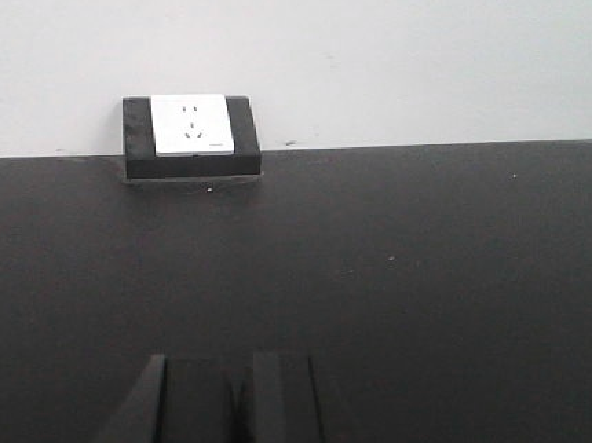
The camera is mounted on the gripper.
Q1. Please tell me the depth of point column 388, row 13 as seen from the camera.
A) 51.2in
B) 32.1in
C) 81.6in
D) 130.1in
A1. B) 32.1in

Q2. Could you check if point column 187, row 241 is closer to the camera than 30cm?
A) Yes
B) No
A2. B) No

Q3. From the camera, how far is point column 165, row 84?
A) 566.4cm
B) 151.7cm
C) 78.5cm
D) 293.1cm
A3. C) 78.5cm

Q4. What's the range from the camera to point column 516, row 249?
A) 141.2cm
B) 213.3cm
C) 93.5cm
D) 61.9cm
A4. D) 61.9cm

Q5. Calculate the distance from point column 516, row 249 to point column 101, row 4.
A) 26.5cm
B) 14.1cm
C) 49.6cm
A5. C) 49.6cm

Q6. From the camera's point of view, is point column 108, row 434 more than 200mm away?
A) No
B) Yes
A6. A) No

